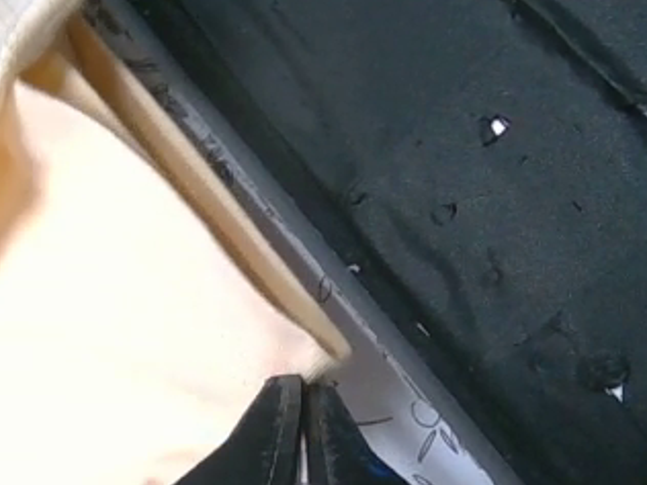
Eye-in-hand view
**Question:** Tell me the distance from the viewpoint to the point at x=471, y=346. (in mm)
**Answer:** The depth is 167 mm.

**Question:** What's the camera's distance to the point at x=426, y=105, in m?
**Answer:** 0.179 m, roughly.

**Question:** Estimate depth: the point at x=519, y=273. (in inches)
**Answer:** Roughly 6.5 in from the viewpoint.

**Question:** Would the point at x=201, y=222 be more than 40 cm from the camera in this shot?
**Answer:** no

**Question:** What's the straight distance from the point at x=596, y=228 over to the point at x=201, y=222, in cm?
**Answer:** ~8.7 cm

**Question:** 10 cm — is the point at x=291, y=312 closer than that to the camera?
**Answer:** no

